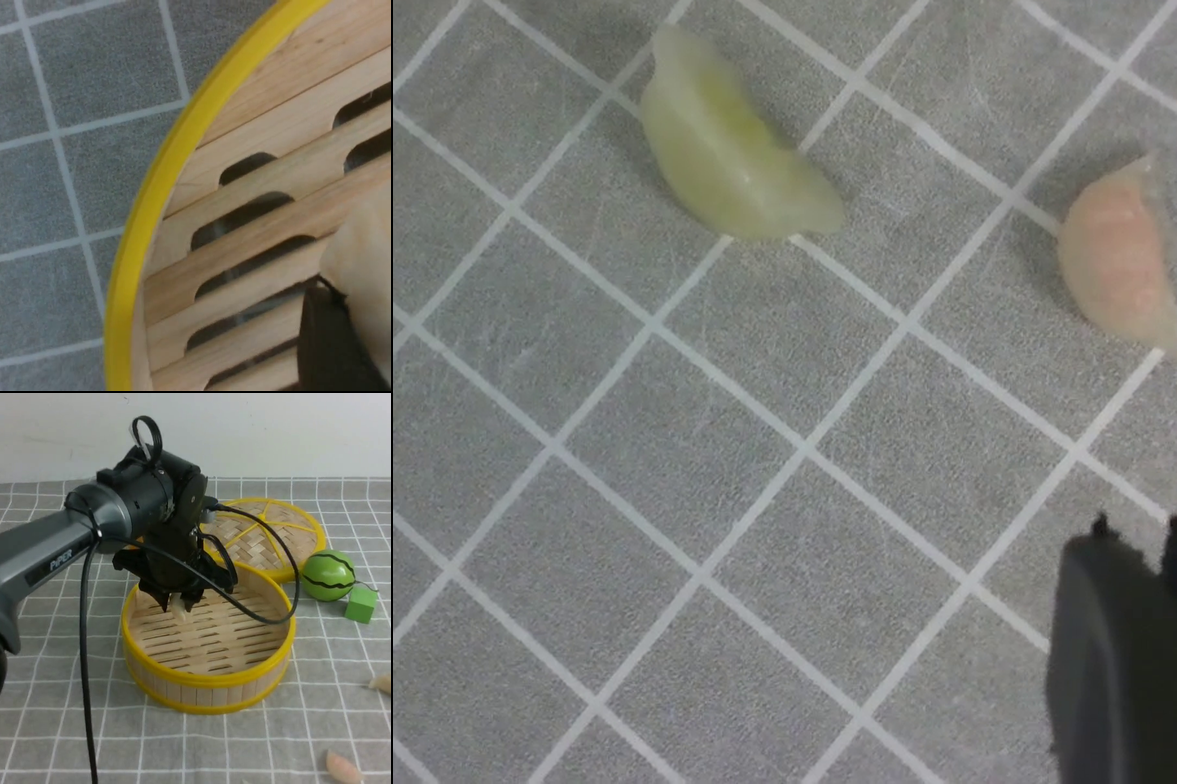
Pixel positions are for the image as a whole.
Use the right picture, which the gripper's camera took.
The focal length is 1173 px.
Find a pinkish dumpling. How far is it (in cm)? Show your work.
Position in the image: (1114, 259)
Endpoints: (1098, 179), (1133, 343)
Span in the image = √((1133 − 1098)² + (343 − 179)²) = 168 px
True span ≈ 3.8 cm
Distance = focal length × true span ÷ span in the image = 1173 × 3.8 ÷ 168 = 26.5 cm
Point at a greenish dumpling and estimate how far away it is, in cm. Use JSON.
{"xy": [732, 163], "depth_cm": 27.5}
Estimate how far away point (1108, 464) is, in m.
0.271
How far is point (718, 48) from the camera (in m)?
0.300
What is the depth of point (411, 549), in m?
0.293
